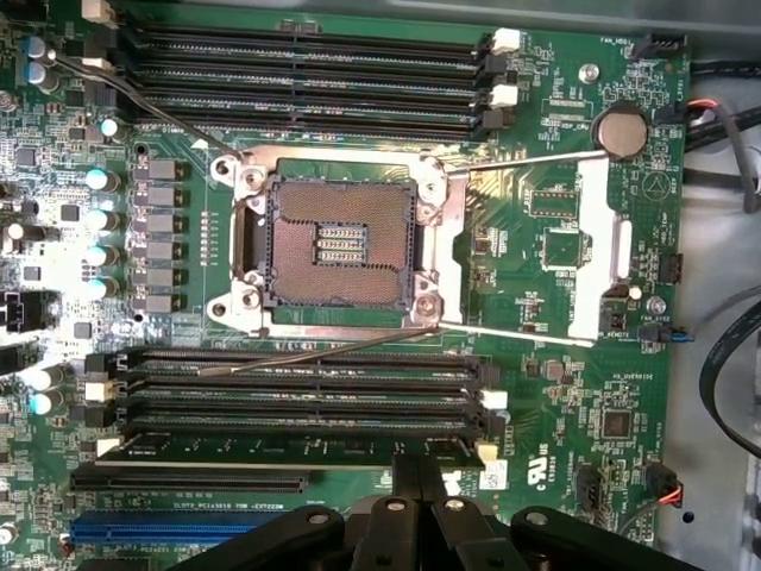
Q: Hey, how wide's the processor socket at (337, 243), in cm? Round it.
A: Around 6 cm across.
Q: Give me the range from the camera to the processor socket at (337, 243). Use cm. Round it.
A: 19 cm.
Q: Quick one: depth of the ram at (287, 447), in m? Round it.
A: I'd say 0.18 m.
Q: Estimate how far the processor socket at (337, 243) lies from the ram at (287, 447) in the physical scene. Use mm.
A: Just about 81 mm.
